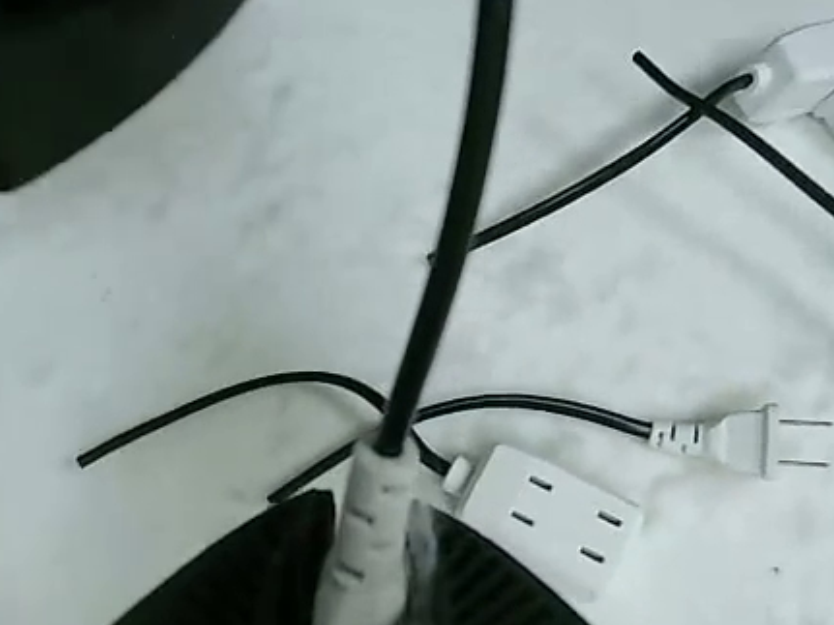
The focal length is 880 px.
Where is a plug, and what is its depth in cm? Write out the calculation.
Pixel: (749, 440)
Endpoints: (734, 469), (749, 411)
Apparent span = sqrt((749 - 734)^2 + (469 - 411)^2) = 60 px
Actual span ≈ 1.9 cm
Depth = focal length * actual span / apparent span = 880 * 1.9 / 60 = 27.9 cm
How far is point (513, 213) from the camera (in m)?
0.321
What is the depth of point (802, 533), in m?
0.271
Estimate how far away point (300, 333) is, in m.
0.295
